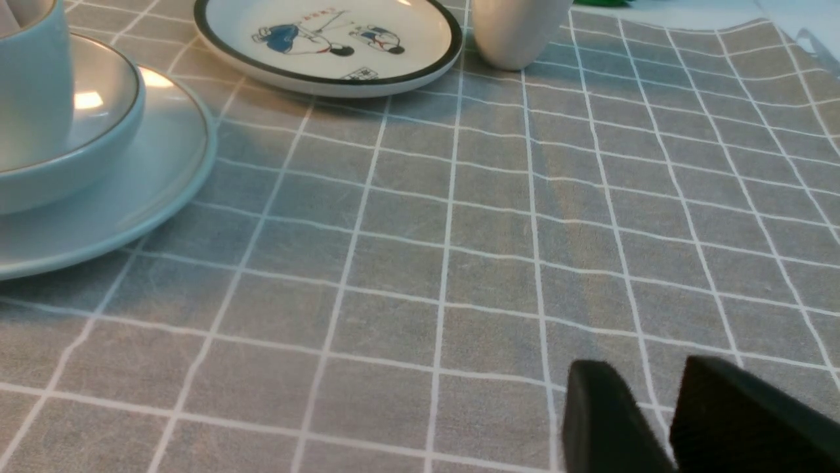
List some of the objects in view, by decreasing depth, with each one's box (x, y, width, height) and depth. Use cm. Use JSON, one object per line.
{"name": "white plate with black rim", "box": [194, 0, 269, 98], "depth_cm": 44.3}
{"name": "light blue plate", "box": [0, 66, 217, 214], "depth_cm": 32.1}
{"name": "light blue bowl", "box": [0, 34, 146, 181], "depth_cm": 30.5}
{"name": "light blue cup", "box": [0, 0, 74, 172], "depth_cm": 25.4}

